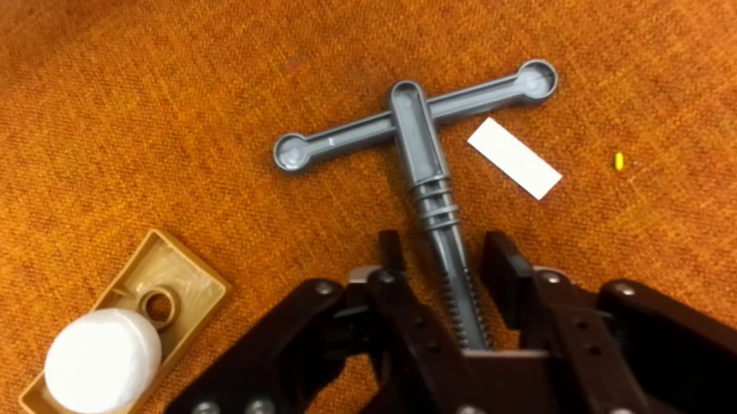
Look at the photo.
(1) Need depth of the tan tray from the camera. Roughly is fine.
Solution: 7 in, roughly.
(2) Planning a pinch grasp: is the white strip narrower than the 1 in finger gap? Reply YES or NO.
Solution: YES.
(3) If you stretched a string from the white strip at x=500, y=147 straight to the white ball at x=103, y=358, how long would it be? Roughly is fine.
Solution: It's about 6 in.
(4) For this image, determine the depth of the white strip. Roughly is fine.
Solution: Estimated at 6 in.
